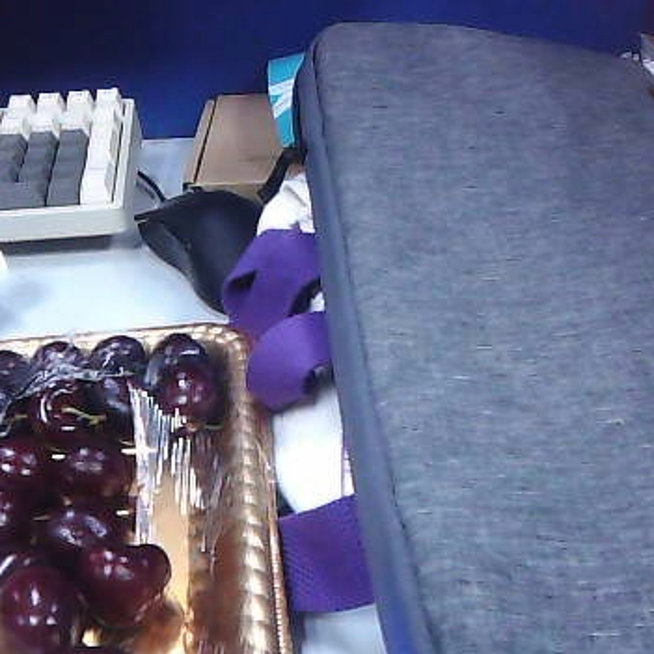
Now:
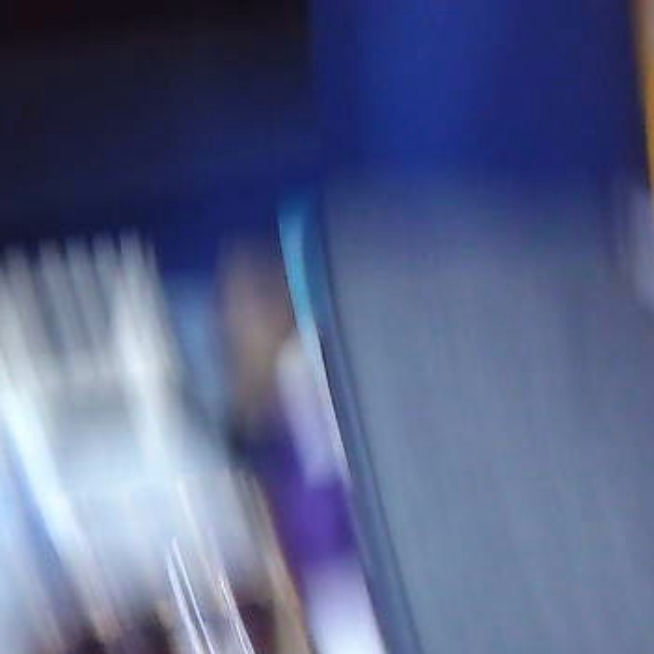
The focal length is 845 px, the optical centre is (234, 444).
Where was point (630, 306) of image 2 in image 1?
[647, 115]
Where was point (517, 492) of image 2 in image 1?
[508, 297]
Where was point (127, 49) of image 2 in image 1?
out of view
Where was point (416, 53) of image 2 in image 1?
out of view
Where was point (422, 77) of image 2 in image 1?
out of view
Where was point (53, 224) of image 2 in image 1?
out of view
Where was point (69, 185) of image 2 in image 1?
out of view
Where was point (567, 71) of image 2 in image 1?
out of view
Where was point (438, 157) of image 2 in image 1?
out of view
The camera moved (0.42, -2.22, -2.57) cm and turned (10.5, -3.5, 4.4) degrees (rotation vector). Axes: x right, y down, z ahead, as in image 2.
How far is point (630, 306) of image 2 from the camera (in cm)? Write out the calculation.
In image 1: (647, 115)
Lens distortion: small
Corrected for the turn = (647, 115) rotated by (-10.5, 3.5, -4.4) degrees = (667, 245)
Disparity in y = 245 - 306 = -61 px
Pixels from centre = 245 - 444 = -199 px
Depth = (focal length * move down - pixels from centre * move ahead) / disparity = (845 * (-2.22) - (-199) * (-2.57)) / (-61) = (-1875.9 - 511.43) / (-61) = -2387.33 / (-61) = 39.1 cm
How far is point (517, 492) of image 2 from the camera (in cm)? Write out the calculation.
In image 1: (508, 297)
Lens distortion: small
Corrected for the turn = (508, 297) rotated by (-10.5, 3.5, -4.4) degrees = (555, 429)
Disparity in y = 429 - 492 = -63 px
Pixels from centre = 429 - 444 = -15 px
Depth = (focal length * move down - pixels from centre * move ahead) / disparity = (845 * (-2.22) - (-15) * (-2.57)) / (-63) = (-1875.9 - 38.55) / (-63) = -1914.45 / (-63) = 30.4 cm
